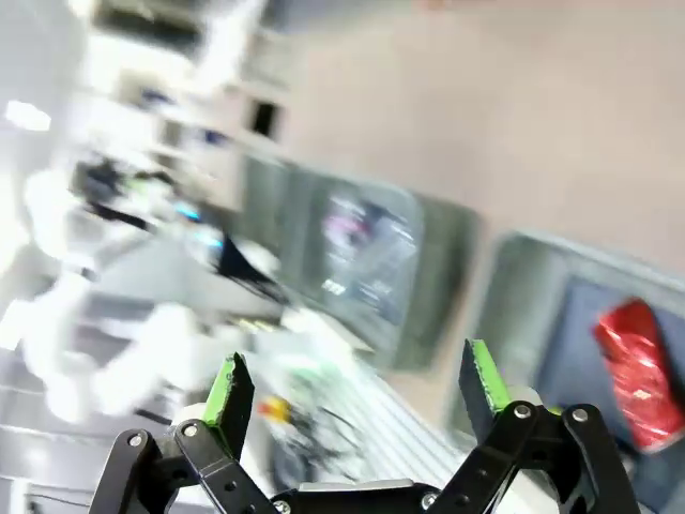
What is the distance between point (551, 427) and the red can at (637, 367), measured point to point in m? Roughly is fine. 0.26 meters
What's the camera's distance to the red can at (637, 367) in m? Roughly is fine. 0.26 meters
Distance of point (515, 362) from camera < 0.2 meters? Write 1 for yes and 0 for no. 0
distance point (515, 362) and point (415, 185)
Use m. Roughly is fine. 0.30 meters
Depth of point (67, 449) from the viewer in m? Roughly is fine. 2.48 meters
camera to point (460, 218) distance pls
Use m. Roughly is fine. 0.45 meters
